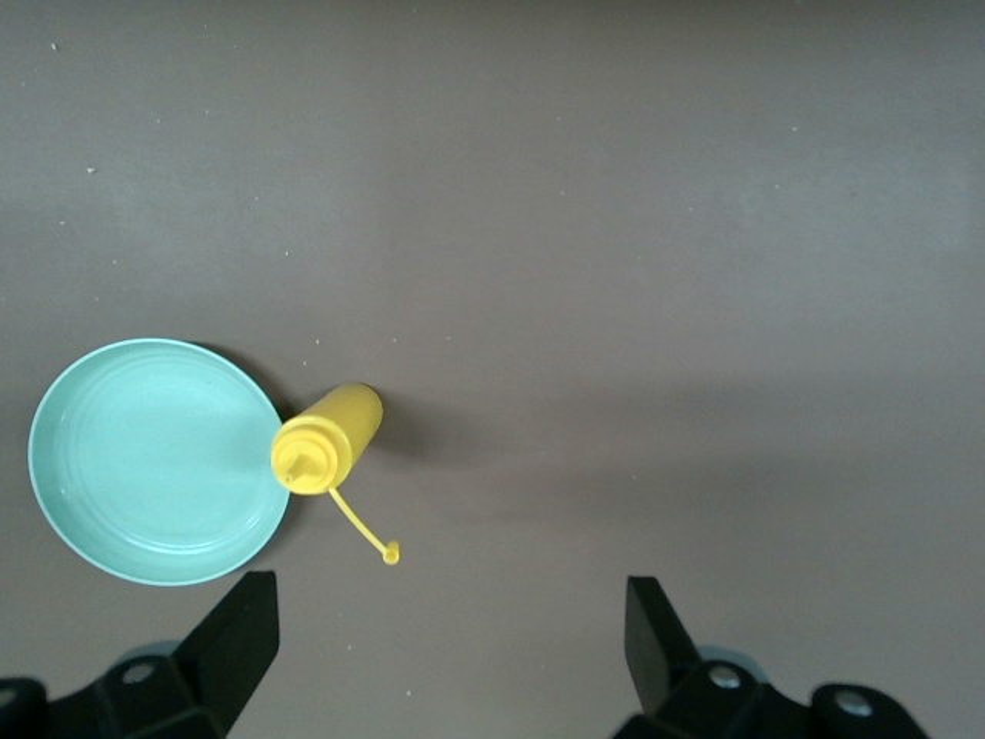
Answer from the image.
Query: Which one's closer to the fingers, the yellow mustard bottle or the mint-green plate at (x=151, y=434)?
Result: the yellow mustard bottle
